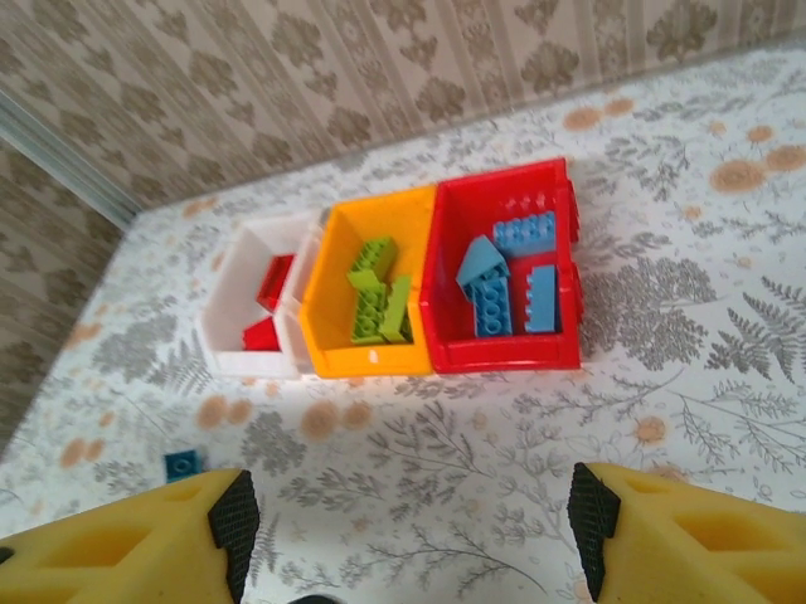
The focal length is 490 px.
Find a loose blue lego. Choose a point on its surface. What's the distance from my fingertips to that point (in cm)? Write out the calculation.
Where the fingertips would meet: at (412, 488), depth ≈ 9.3 cm
Loose blue lego: at (183, 463), depth ≈ 49.2 cm
Forward = object depth - fingertip depth = 49.2 - 9.3 = 39.9 cm
Right of the fingertips ≈ -22.7 cm
Down from the fingertips ≈ 12.8 cm
Straight-line distance = √(forward² + right² + down²) = √(39.9² + (-22.7)² + 12.8²) = 47.7 cm
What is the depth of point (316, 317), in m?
0.464
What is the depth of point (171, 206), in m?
0.847
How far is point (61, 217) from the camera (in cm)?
82.7
